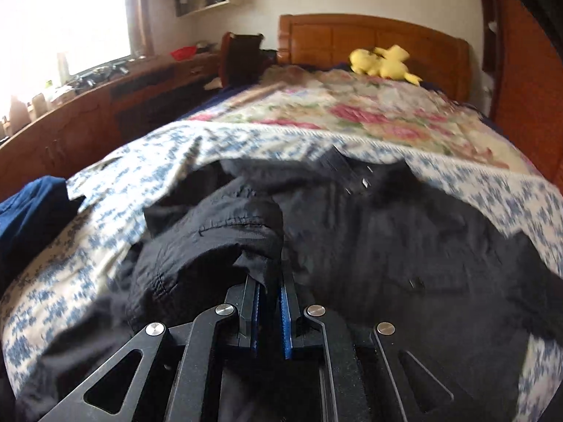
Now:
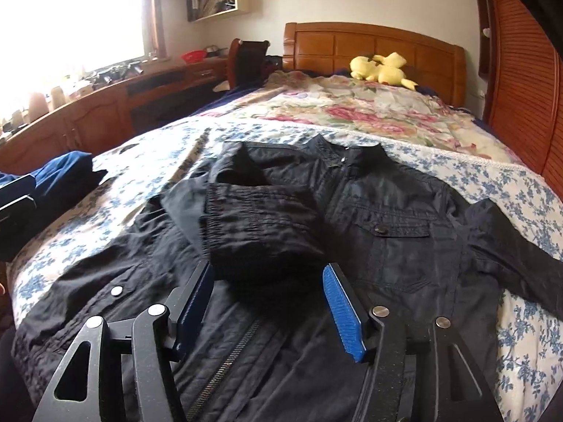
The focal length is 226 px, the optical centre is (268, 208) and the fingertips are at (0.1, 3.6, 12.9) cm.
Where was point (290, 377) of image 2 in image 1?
out of view
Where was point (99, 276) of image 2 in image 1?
[83, 353]
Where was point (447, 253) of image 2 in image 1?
[486, 310]
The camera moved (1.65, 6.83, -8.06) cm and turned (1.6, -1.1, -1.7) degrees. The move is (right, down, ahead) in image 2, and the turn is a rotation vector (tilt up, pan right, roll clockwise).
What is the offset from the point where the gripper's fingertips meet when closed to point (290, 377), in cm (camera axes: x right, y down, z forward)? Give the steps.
Same point in image 1: out of view, so can't triangulate
Depth ≈ 14.0 cm
Right of the camera ≈ 1.8 cm
Down from the camera ≈ 13.3 cm
Offset = (right, down, depth) - fingertips = (1.8, 13.3, 14.0) - (0.1, 3.6, 12.9) = (1.7, 9.7, 1.1) cm
Between the fingers? no
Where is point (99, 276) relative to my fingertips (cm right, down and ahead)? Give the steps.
Same point in image 1: (83, 353)
Lens distortion: too large to triangulate
Depth ≈ 21.8 cm
Right of the camera ≈ -21.5 cm
Down from the camera ≈ 8.6 cm
Offset = (right, down, depth) - fingertips = (-21.5, 8.6, 21.8) - (0.1, 3.6, 12.9) = (-21.6, 5.0, 8.9) cm
Between the fingers? no
